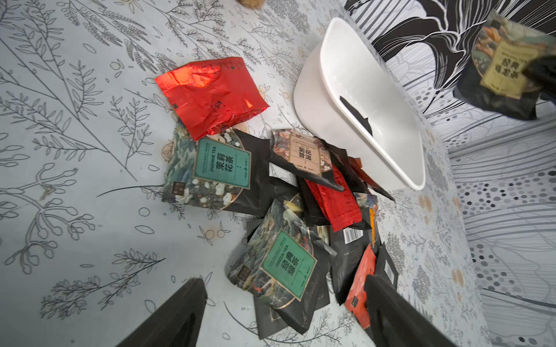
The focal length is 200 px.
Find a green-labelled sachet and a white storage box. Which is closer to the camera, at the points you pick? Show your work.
Green-labelled sachet: pixel (288, 261), depth ≈ 17.6 cm
White storage box: pixel (360, 90), depth ≈ 34.6 cm
Depths: 17.6 < 34.6
Closer to the camera: green-labelled sachet
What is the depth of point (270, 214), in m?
0.182
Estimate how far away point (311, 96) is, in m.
0.225
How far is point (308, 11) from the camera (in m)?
0.359
